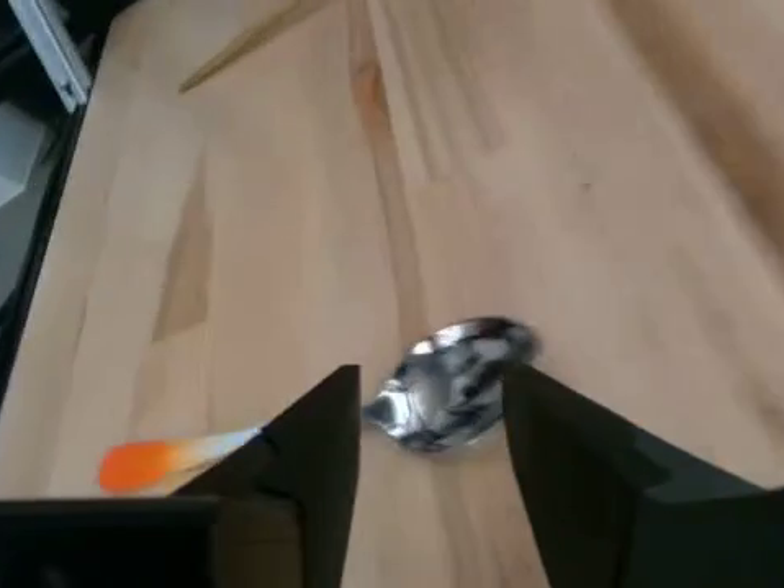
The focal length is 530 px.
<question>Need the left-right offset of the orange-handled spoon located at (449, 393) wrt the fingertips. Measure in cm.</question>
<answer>0.8cm right.</answer>
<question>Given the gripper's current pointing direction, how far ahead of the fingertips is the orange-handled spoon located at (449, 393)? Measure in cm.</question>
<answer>3.5cm.</answer>
